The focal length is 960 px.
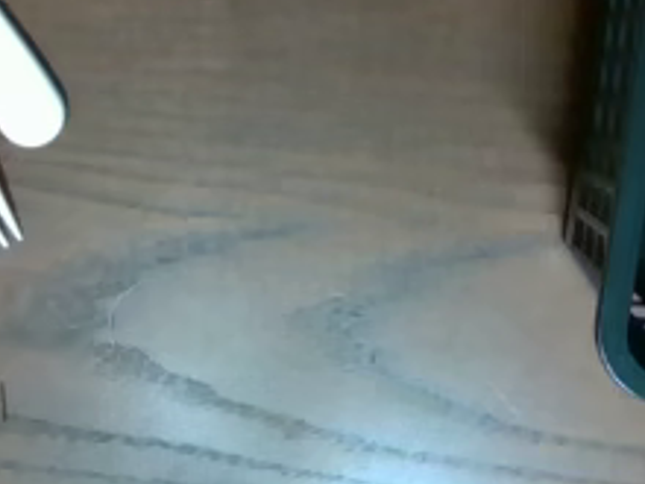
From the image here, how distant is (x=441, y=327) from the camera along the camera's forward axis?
325 mm

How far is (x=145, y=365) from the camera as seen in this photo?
0.325 m

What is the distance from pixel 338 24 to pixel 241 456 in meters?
0.149

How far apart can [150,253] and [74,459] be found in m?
0.077

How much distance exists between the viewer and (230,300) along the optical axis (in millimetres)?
322

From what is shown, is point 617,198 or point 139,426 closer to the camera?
point 617,198

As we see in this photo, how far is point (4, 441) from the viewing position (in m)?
0.329

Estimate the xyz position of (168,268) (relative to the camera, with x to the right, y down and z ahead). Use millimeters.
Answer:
(-52, 8, 319)

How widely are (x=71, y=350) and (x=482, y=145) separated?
0.154 meters

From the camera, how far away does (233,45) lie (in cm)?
30.5

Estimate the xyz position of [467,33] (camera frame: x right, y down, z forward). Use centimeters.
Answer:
(4.7, -6.8, 30.6)

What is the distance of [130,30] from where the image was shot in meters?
0.303

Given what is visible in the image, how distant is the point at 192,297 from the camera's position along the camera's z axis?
0.321m

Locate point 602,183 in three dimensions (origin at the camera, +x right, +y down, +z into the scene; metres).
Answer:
(0.079, -0.017, 0.271)

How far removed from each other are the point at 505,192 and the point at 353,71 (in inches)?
2.53

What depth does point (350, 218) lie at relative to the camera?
31.7 centimetres

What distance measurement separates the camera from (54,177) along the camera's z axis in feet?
1.024

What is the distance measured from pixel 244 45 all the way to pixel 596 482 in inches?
7.50

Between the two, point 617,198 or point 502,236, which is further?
point 502,236

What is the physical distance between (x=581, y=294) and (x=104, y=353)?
6.36 inches

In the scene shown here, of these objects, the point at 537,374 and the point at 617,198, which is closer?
the point at 617,198
